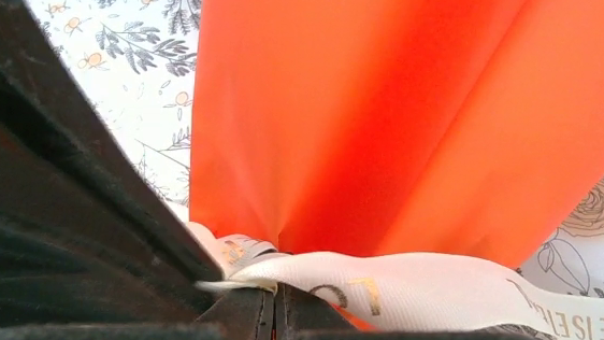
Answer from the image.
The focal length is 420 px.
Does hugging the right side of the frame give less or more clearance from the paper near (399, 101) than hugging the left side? less
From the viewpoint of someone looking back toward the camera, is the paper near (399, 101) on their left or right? left
